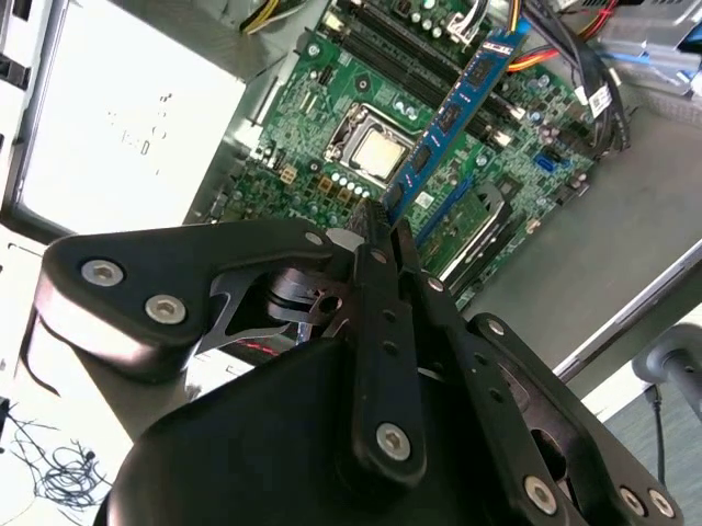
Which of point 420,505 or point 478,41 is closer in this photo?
point 420,505

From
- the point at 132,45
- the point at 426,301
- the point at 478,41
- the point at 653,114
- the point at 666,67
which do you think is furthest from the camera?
the point at 653,114

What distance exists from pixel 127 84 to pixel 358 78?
176mm

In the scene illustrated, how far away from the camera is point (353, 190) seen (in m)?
0.362

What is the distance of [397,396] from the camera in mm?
76

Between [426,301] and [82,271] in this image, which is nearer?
[82,271]

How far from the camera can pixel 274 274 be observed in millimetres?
111

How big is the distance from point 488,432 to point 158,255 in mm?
70

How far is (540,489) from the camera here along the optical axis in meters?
0.069

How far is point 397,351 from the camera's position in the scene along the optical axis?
0.088 meters

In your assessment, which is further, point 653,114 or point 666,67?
point 653,114

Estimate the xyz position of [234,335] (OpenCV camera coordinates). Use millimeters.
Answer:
(-27, 18, 103)

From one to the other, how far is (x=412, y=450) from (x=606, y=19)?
29.0cm

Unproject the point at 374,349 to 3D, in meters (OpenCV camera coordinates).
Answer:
(0.005, 0.017, 0.084)

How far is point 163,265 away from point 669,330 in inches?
21.60

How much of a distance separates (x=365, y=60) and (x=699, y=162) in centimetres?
22.8

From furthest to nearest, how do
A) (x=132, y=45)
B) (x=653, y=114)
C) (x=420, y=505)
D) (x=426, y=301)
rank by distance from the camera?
(x=653, y=114) > (x=132, y=45) > (x=426, y=301) > (x=420, y=505)

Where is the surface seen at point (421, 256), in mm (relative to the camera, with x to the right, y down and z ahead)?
(60, -2, 363)

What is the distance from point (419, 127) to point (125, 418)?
0.313 metres

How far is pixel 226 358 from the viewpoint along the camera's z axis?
25.3cm

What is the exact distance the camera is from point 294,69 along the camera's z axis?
12.56 inches

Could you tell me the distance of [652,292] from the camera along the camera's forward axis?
237 millimetres

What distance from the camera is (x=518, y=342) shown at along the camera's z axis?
0.387ft
